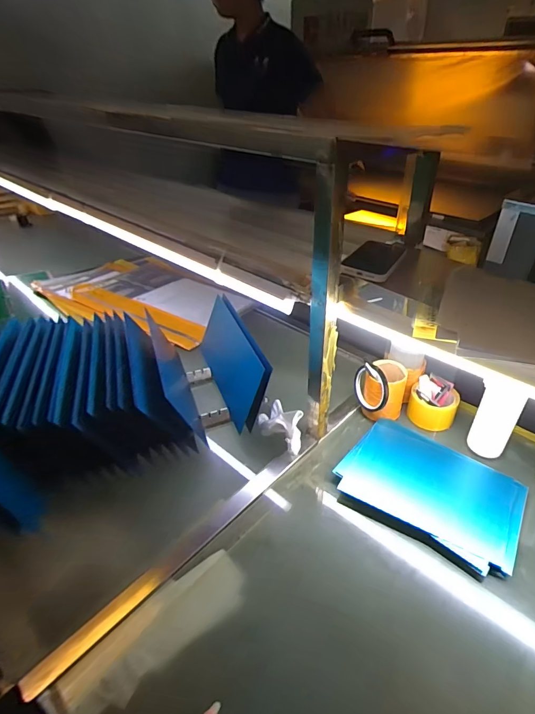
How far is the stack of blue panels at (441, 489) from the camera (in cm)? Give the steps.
Edges: (344, 455), (516, 557)
Physical size ≈ 33.7 cm
Size in the image = √((516 - 344)² + (557 - 455)²) = 200 px
Focal length ≈ 370 px
Distance = focal length × physical size / size in the image = 370 × 33.7 / 200 = 62.3 cm
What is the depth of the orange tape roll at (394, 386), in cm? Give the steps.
Edges: (385, 359), (385, 419)
Physical size ≈ 12.2 cm
Size in the image = 419 - 359 = 60 px
Distance = focal length × physical size / size in the image = 370 × 12.2 / 60 = 75.2 cm
